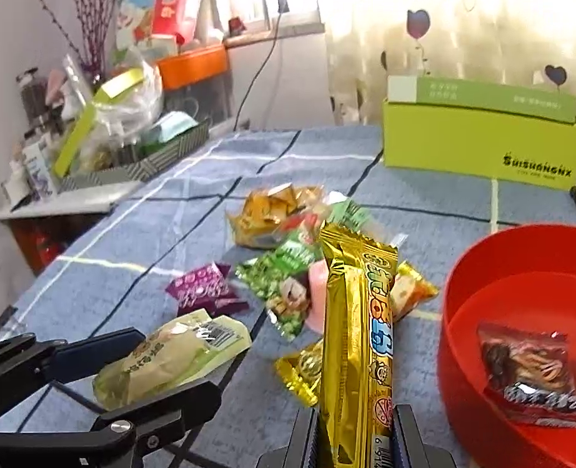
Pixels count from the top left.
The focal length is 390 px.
### So is the spot at x=528, y=252 further from the camera than 11 cm, would you say? Write 1 for yes and 0 for no.
1

### Q: distance between the spot at x=437, y=325 and the spot at x=521, y=174, in centimetres?
30

### So how far away from us is the spot at x=408, y=364 in this picture, in centimetres?
23

### Along the viewing direction, how far away is the spot at x=120, y=325, in centimetres?
32

### For my depth test, please say which of the spot at x=521, y=174 and the spot at x=501, y=269 is the farther object.
spot at x=521, y=174

### How much more distant from the viewpoint is the spot at x=437, y=325 than the spot at x=95, y=438, in centimetres?
15

### What distance is there between the spot at x=408, y=364 and the spot at x=501, y=269, in centimetres?
11

